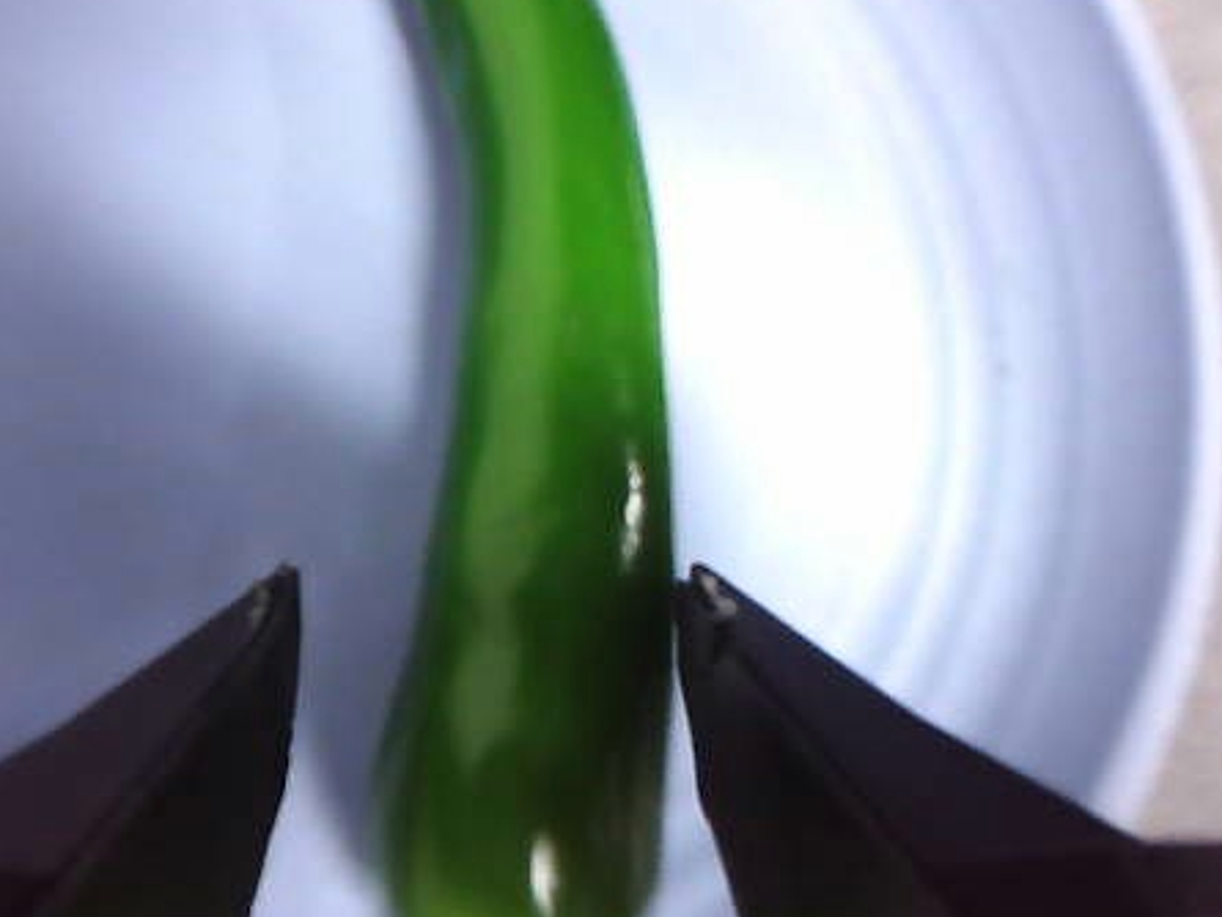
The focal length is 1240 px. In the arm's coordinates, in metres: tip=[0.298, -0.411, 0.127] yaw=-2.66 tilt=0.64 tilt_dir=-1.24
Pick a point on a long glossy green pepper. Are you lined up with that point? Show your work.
Long glossy green pepper: pixel (545, 465)
Going straight down, the gripper lands at: (471, 626)
Offset right in the picture ≈ 0.010 m
Offset up in the picture ≈ 0.021 m
Picture right, in the arm's axes = (cos(yaw), sin(yaw)) = (cos(-2.66), sin(-2.66)) = (-0.886, -0.463)
Picture up, in the arm's axes = (-sin(yaw), cos(yaw)) = (0.463, -0.886)
Move = offset right · picture right + offset up · picture up = 0.010 · (-0.886, -0.463) + 0.021 · (0.463, -0.886) = (0.001, -0.023) m
New position = tip + move = (0.298, -0.411) + (0.001, -0.023) = (0.299, -0.434) m
Length of the move = √(0.001² + (-0.023)²) = 0.023 m
Lined up (within 0.02 m)? 0.023 ≥ 0.02, so no
